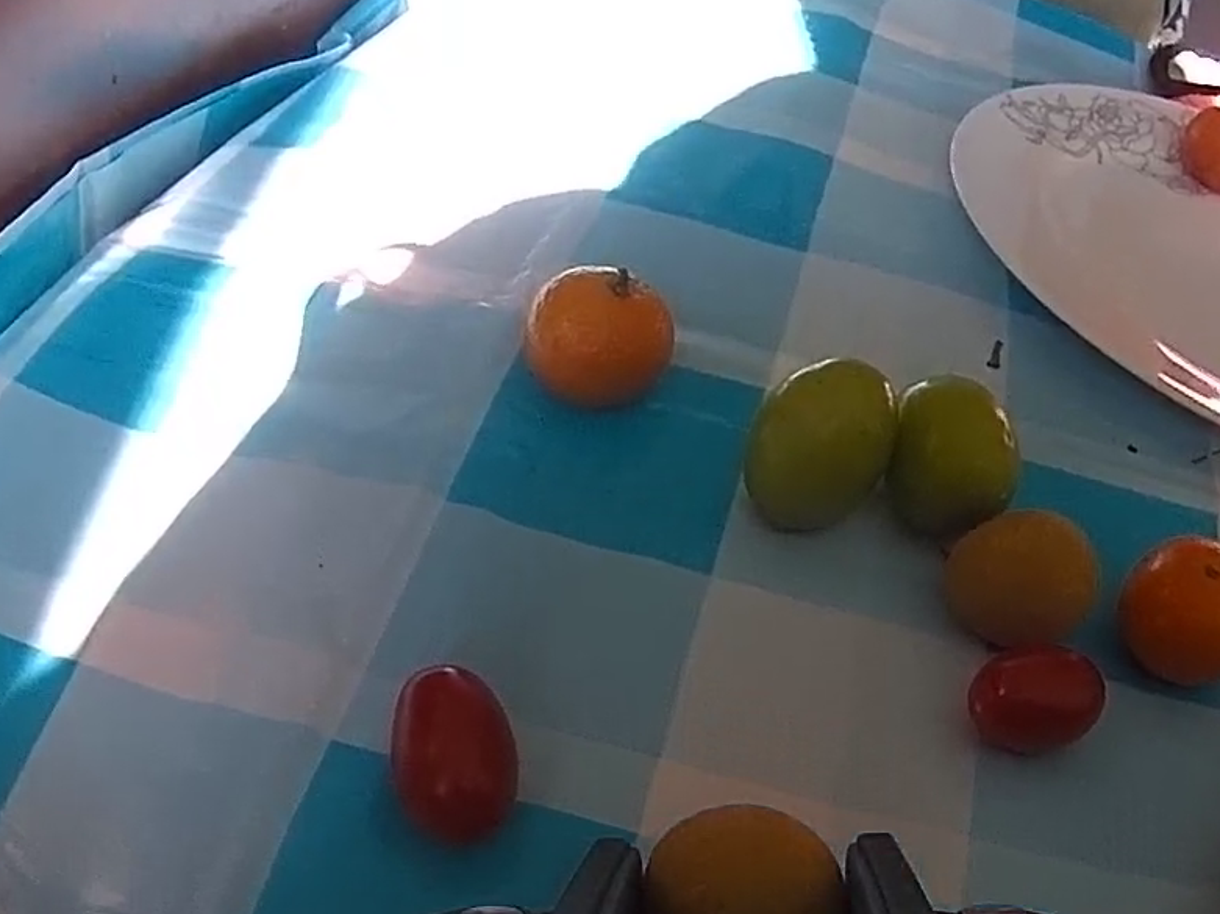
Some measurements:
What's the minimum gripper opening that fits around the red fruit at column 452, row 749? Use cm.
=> The red fruit at column 452, row 749 has a width of 2.1 cm.
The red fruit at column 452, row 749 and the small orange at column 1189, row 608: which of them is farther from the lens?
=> As for the red fruit at column 452, row 749 and the small orange at column 1189, row 608, the farther away is the small orange.
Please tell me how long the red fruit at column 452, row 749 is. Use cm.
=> The longest measurement of the red fruit at column 452, row 749 is around 2.9 cm.
